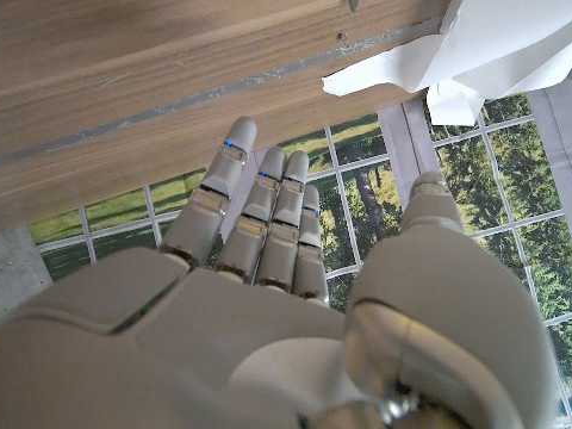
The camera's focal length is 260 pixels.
Tell me: the surface at (x=150, y=97) or the surface at (x=101, y=200), which is nearer the camera?
=> The surface at (x=150, y=97)
the surface at (x=487, y=186) further from lens than the surface at (x=297, y=88)
Return a boolean.
=> True
What's the camera depth reading for the surface at (x=198, y=171)?
=> Roughly 56.7 cm
Distance of the surface at (x=67, y=213) from the lens?
=> Roughly 57.6 cm
